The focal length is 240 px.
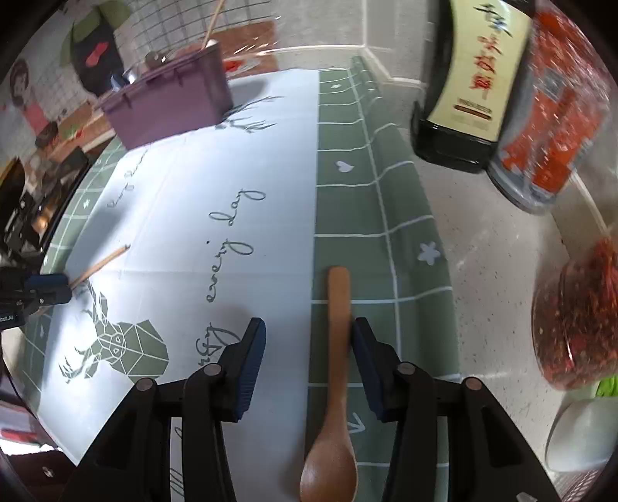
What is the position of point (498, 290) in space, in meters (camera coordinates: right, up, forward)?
(0.136, -0.020, 0.128)

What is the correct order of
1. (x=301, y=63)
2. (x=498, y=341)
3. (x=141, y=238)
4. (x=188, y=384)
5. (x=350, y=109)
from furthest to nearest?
(x=301, y=63), (x=350, y=109), (x=141, y=238), (x=498, y=341), (x=188, y=384)

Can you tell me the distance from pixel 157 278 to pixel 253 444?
5.27 inches

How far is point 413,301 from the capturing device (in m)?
0.122

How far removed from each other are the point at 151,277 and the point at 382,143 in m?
0.213

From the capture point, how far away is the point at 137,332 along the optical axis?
13.5cm

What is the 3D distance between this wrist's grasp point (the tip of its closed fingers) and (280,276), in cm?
3.7

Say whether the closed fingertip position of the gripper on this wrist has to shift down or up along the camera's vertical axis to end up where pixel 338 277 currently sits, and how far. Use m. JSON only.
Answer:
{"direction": "up", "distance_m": 0.028}

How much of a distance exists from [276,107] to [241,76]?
0.174m

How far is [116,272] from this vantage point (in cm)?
16.1

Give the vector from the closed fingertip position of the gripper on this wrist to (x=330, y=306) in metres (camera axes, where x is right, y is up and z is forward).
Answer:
(0.011, 0.013, 0.000)

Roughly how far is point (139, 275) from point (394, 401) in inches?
7.57

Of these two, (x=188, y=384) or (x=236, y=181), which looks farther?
(x=236, y=181)

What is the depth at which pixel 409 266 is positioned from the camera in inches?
5.17

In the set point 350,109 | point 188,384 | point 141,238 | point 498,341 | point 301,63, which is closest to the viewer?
point 188,384

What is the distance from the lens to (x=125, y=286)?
0.154 meters

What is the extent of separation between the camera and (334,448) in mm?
89

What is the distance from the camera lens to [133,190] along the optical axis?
21.2 centimetres

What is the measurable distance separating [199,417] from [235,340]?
0.251 ft

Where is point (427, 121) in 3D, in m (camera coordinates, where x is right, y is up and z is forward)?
(0.102, 0.121, 0.158)

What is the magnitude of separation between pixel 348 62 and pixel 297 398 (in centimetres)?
45.7

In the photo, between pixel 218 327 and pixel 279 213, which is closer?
pixel 218 327

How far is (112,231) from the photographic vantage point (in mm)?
186

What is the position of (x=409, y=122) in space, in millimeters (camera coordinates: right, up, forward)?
(110, 152, 209)

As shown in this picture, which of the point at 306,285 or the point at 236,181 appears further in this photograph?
the point at 236,181

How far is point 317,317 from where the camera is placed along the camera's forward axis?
13.1 cm

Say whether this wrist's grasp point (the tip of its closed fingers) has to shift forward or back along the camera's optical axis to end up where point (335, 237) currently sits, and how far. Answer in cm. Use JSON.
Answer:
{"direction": "forward", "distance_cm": 2.6}
